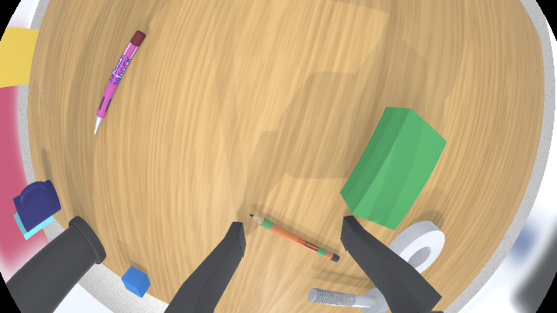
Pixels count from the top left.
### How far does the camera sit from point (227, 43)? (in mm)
111 millimeters

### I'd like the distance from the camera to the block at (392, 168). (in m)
0.098 meters

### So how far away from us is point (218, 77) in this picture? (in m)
0.117 meters

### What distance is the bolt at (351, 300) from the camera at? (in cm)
14.5 centimeters

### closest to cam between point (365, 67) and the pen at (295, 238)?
point (365, 67)

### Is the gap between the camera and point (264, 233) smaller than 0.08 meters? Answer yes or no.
no

